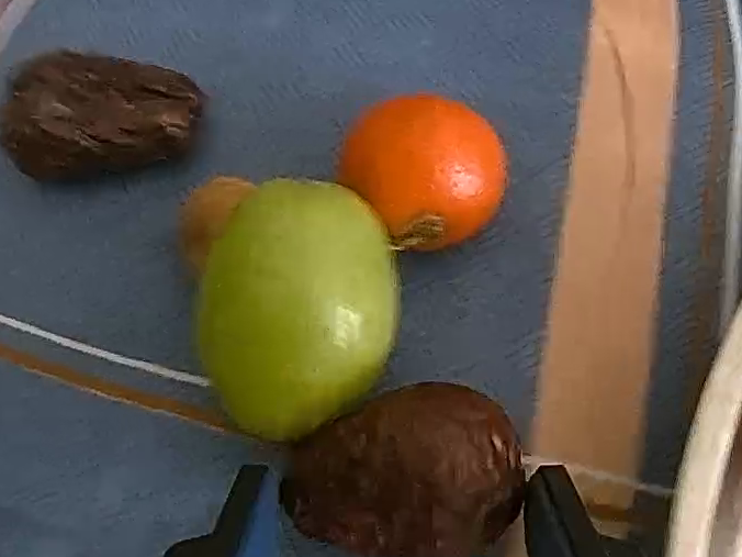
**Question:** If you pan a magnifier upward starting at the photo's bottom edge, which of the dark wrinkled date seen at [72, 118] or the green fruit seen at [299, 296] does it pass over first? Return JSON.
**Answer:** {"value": "the green fruit"}

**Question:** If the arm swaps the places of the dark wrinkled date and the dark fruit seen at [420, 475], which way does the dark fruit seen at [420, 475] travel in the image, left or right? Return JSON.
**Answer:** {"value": "left"}

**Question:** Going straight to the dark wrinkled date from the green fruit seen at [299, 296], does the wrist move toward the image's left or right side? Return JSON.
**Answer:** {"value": "left"}

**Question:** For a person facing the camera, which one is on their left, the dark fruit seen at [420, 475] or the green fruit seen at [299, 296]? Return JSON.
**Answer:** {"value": "the dark fruit"}

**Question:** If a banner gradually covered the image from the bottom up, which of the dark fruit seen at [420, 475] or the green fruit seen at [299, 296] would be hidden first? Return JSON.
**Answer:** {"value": "the dark fruit"}

